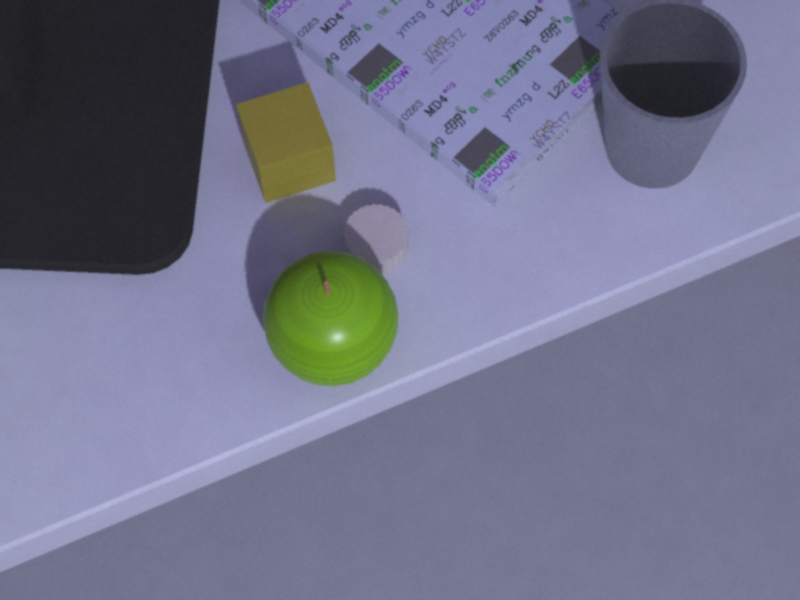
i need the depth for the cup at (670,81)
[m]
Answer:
0.906
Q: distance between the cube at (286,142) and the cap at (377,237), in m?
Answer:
0.065
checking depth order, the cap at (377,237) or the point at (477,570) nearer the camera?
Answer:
cap at (377,237)
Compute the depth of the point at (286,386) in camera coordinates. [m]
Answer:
0.869
